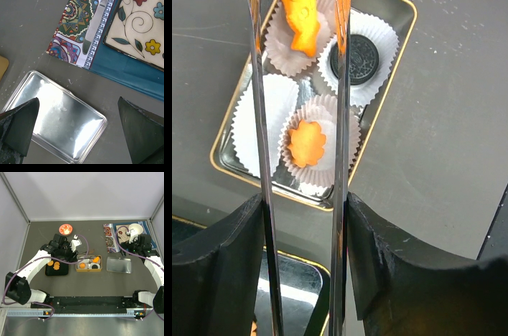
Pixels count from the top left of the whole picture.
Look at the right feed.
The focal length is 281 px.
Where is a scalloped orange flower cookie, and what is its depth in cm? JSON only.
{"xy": [306, 143], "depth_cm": 25.5}
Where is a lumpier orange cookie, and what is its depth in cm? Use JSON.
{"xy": [302, 28], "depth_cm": 24.3}
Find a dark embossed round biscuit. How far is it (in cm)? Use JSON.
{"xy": [353, 57], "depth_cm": 26.0}
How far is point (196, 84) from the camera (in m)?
0.263
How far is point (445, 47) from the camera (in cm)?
28.9
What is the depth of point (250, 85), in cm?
25.2
